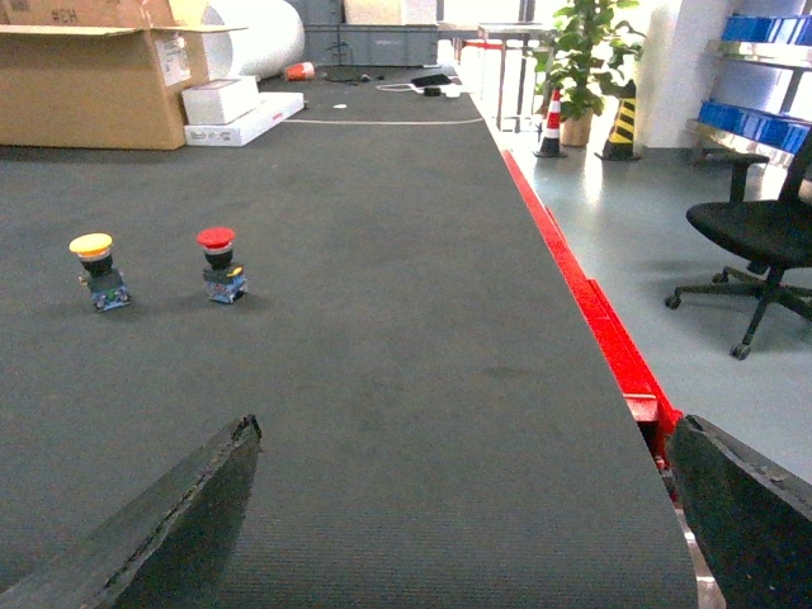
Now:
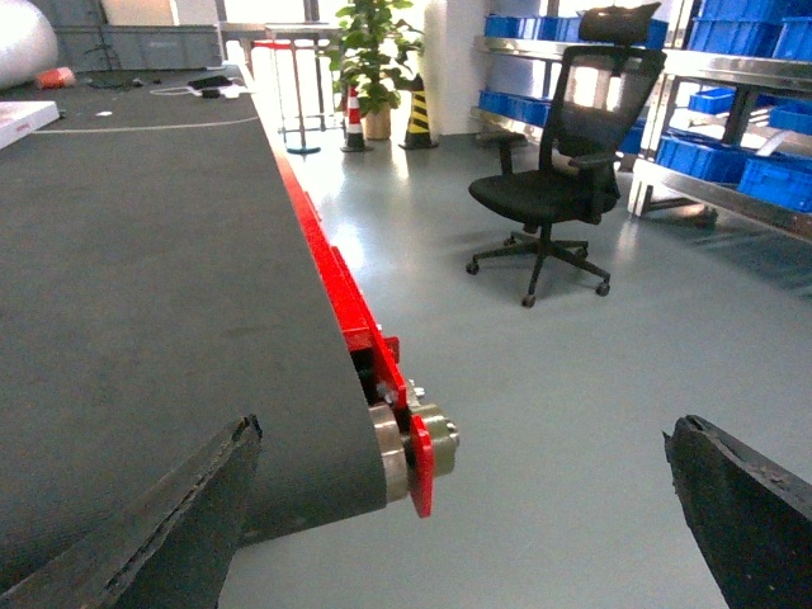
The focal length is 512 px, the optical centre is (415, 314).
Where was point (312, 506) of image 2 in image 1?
out of view
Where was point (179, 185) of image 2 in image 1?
[415, 186]
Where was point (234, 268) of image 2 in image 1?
[483, 289]
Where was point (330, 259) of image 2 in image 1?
[591, 296]
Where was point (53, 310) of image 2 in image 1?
[314, 308]
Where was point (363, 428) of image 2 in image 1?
[672, 540]
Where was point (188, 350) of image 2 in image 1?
[450, 384]
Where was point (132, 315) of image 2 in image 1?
[387, 328]
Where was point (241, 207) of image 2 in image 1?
[480, 217]
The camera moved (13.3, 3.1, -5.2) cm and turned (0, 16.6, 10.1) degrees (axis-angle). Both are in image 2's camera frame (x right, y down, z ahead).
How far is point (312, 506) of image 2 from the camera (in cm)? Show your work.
Match in image 1: out of view, so can't triangulate
Depth by eye ≈ 39.7 cm
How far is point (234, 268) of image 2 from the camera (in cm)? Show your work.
Match in image 1: (483, 289)
Lens distortion: small
Corrected for the turn = (483, 289) rotated by (0, -16.6, -10.1) degrees = (329, 290)
Parallax in x = 329 − 234 = 95 px
Pixels from centre = 329 − 415 = -86 px
Depth = (focal length × move right − pixels from centre × move ahead) / parallax = (512 × 13.3 − (-86) × (-5.2)) / 95 = (6809.6 − 447.2) / 95 = 6362.4 / 95 = 67.0 cm
